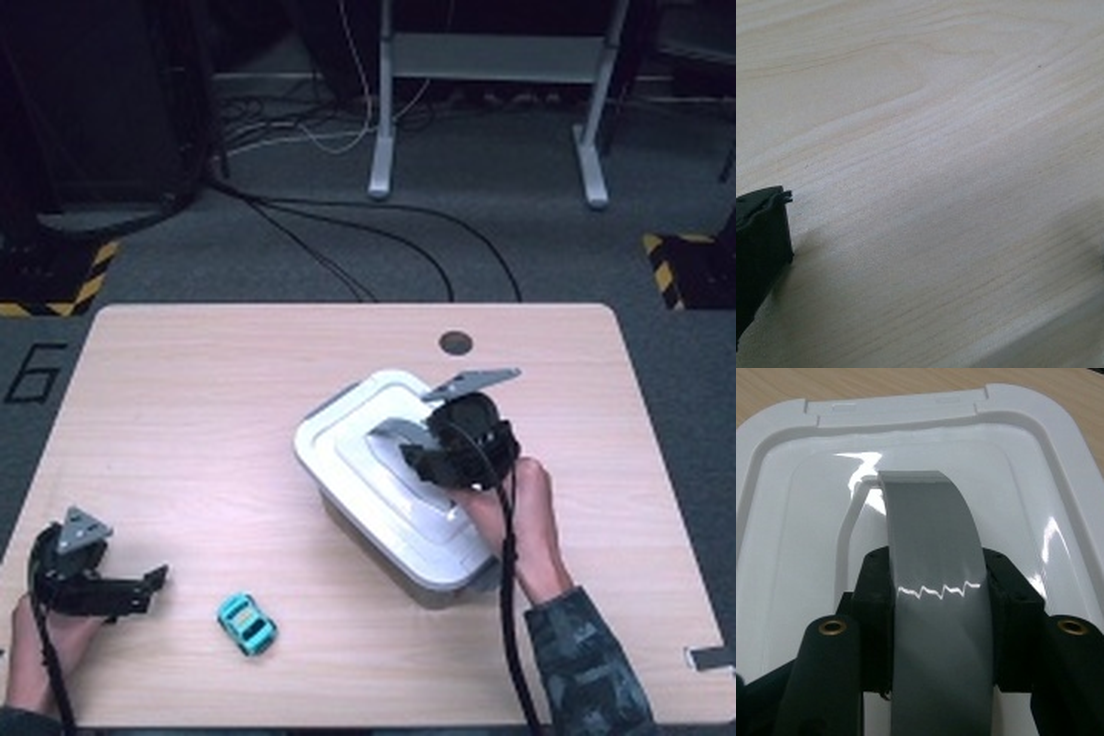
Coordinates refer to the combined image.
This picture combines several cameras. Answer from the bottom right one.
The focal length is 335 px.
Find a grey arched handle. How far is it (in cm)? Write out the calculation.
Location: (932, 558)
Endpoints: (894, 605), (989, 600)
Size in pixels = sqrt((989 - 894)^2 + (605 - 600)^2) = 95 px
Actual size: about 2.3 cm
Depth = focal length * actual size / size in pixels = 335 * 2.3 / 95 = 8.1 cm
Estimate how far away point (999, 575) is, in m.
0.086
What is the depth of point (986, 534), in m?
0.186
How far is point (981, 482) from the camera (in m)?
0.203
